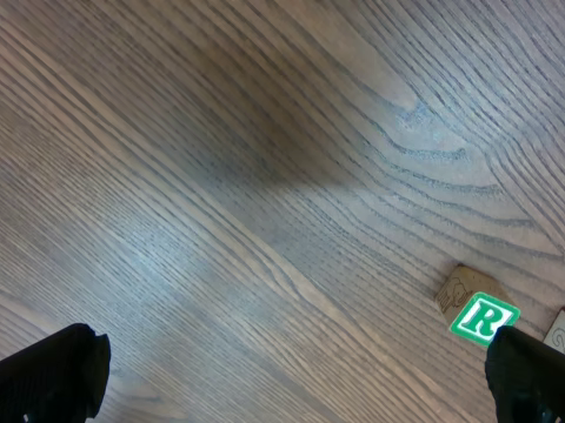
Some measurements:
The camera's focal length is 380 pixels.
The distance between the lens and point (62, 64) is 22 cm.
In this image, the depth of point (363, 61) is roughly 20 cm.
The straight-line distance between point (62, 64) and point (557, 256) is 31 cm.
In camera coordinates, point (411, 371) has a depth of 27 cm.
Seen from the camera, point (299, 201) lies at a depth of 23 cm.
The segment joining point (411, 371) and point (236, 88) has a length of 23 cm.
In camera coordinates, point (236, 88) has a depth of 21 cm.
